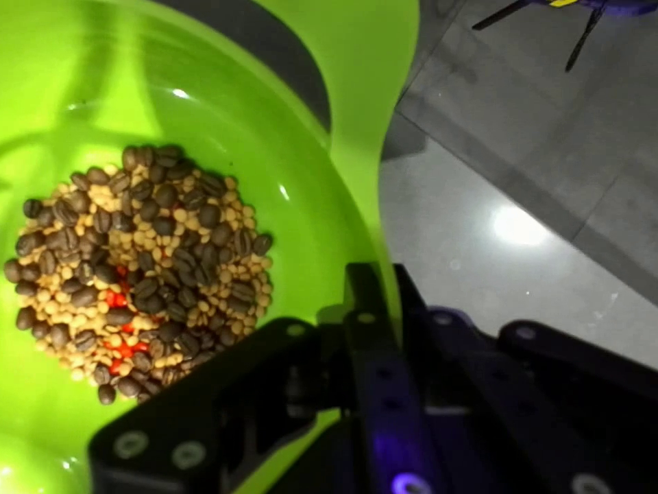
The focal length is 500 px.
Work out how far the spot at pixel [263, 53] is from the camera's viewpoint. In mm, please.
290

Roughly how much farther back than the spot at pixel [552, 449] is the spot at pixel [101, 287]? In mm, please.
154

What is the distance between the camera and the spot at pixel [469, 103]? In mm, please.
1337

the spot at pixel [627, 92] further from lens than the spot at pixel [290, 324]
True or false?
True

